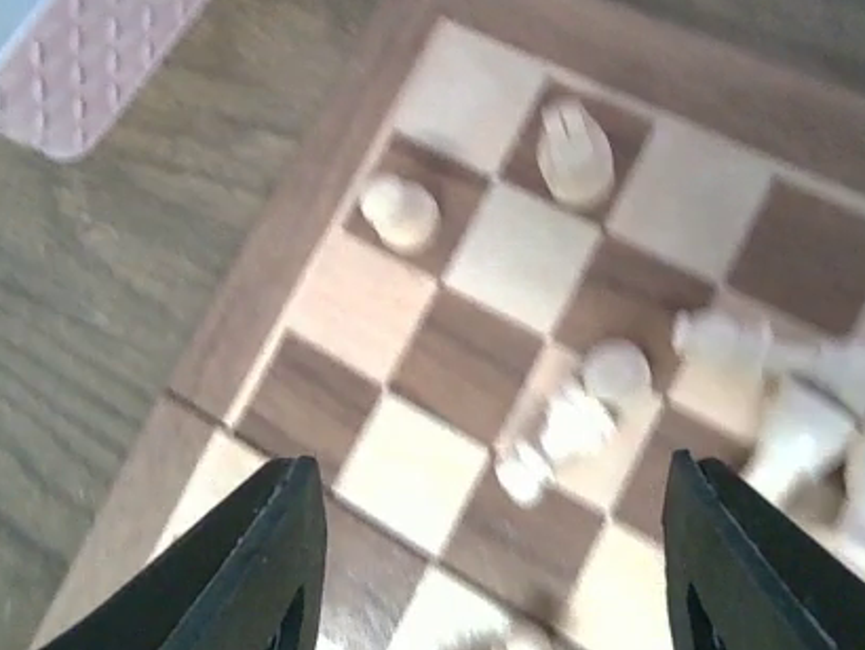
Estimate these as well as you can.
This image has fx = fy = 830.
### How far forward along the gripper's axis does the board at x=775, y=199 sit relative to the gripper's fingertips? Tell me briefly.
Estimated 108 millimetres.

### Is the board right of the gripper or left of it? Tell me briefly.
Hmm, right.

